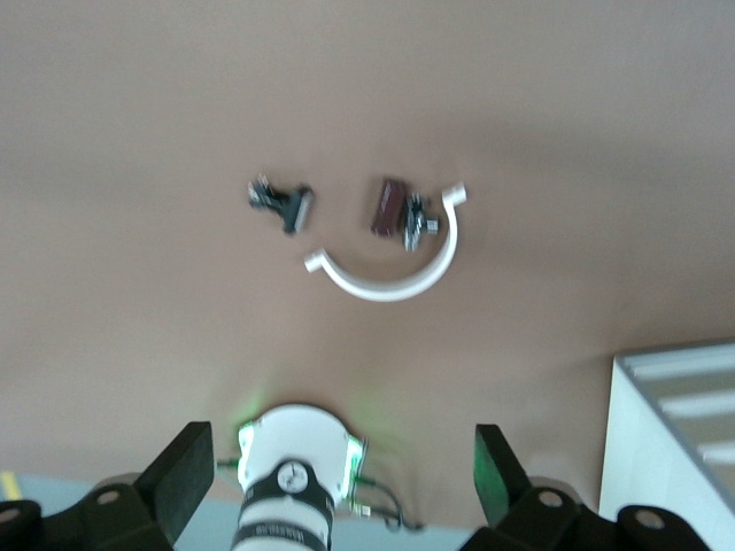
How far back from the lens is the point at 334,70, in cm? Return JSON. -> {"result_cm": 43.4}
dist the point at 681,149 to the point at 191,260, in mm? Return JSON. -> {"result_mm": 563}
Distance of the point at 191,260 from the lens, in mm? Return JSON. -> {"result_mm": 538}
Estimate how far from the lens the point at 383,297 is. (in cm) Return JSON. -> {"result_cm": 54.1}
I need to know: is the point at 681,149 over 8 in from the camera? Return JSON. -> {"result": true}
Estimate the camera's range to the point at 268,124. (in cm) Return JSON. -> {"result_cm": 45.9}
